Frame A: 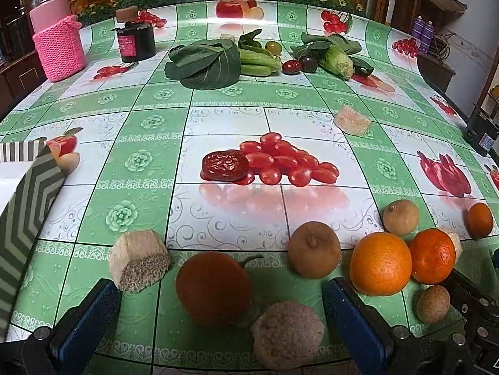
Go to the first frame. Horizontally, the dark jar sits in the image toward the left.
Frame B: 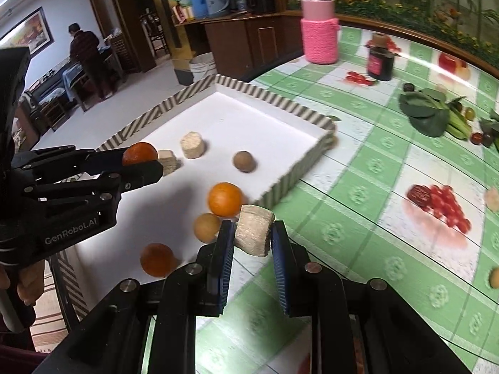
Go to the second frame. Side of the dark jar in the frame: right.
